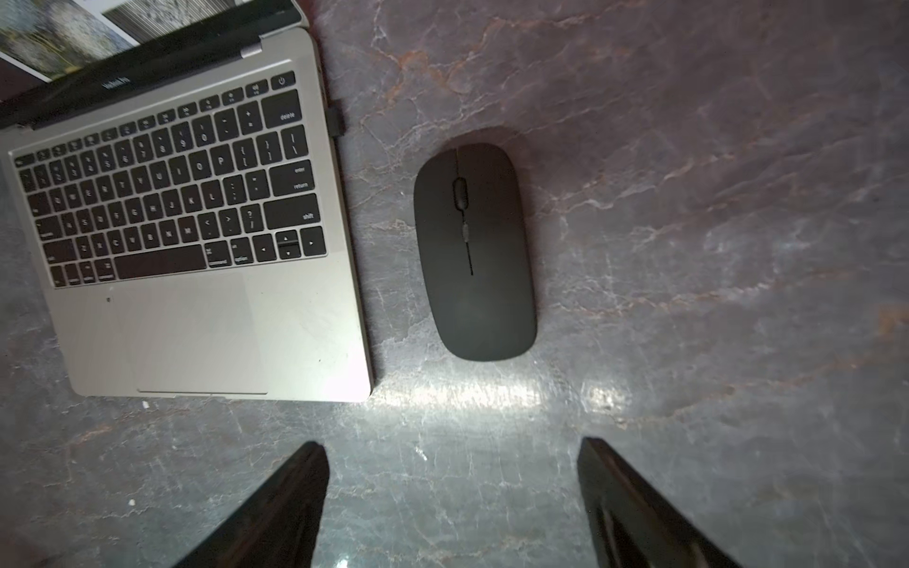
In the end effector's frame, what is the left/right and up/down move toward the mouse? Right 1.2 centimeters, up 2.5 centimeters
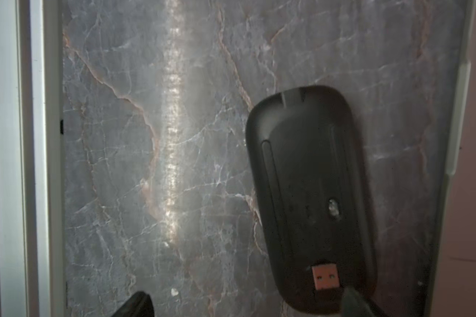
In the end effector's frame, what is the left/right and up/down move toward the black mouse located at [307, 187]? Right 3.0 centimeters, up 2.5 centimeters
